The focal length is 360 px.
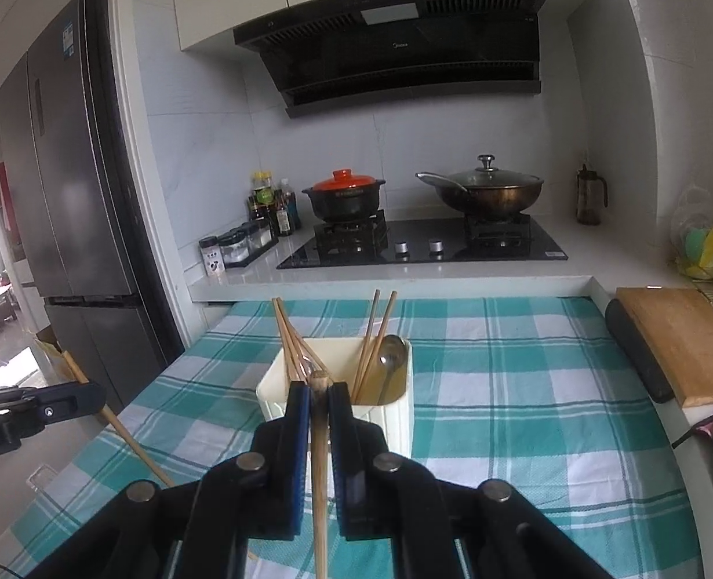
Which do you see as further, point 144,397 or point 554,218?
point 554,218

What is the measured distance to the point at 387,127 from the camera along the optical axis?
1.184 m

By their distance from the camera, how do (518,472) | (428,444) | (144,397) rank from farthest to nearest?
(144,397) → (428,444) → (518,472)

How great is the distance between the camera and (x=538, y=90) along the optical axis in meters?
0.924

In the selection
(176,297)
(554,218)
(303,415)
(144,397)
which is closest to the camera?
(303,415)

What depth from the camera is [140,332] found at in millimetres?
995

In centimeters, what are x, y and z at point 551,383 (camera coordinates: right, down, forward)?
(30.2, 13.9, 47.4)

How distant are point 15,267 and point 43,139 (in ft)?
5.897

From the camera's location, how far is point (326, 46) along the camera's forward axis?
0.923 meters

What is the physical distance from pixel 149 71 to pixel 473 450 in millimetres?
1126

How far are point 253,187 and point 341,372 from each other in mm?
1041

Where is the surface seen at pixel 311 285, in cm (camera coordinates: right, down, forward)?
(-10.5, -1.0, 83.4)

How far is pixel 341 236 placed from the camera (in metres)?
1.028

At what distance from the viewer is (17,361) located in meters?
2.777

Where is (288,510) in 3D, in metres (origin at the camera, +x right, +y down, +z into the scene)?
(-0.013, 0.047, 0.065)

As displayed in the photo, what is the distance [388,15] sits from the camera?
79.5cm

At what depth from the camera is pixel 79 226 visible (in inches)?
35.51

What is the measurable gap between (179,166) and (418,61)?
2.608 feet

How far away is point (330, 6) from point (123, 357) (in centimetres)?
134.3

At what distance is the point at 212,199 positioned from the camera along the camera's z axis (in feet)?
3.454

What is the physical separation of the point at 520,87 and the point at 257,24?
2.720ft

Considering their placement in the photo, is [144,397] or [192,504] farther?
[144,397]

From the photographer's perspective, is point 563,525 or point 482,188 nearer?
point 563,525
